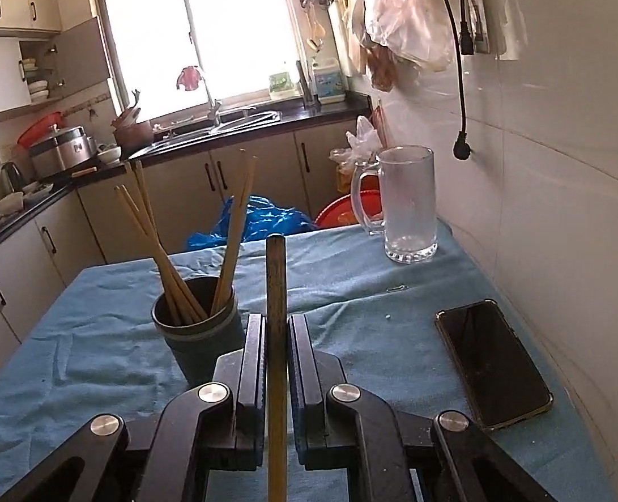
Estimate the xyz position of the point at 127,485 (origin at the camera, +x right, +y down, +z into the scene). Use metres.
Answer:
(-0.040, 0.056, 0.059)

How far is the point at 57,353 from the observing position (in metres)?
0.400

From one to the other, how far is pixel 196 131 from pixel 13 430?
1.798 m

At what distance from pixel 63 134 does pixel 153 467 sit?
5.918 feet

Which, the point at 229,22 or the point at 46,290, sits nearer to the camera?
the point at 46,290

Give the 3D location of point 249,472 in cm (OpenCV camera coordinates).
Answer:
(-4.5, 19.0, 25.0)

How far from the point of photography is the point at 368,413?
0.252 feet

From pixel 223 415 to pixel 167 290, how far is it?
0.277 meters

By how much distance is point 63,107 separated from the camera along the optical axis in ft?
5.472

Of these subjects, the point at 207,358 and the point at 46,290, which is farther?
the point at 46,290

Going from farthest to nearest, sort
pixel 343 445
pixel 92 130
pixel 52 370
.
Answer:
1. pixel 92 130
2. pixel 52 370
3. pixel 343 445

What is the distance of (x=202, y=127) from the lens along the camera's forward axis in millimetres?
1824

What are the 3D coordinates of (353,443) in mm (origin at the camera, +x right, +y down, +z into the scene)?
(11, 43, 70)

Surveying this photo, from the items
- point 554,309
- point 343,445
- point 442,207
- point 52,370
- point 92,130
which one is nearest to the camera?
point 343,445

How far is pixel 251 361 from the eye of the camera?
9.5 cm

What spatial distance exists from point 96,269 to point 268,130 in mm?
981

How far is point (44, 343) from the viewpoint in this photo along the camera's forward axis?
419 mm

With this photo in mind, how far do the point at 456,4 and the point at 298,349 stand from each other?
2.143 feet

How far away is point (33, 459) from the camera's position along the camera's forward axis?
237 millimetres

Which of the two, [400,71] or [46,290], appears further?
[46,290]

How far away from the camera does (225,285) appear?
315 mm

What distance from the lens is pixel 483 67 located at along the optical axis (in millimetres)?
488

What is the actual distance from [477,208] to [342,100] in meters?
1.276
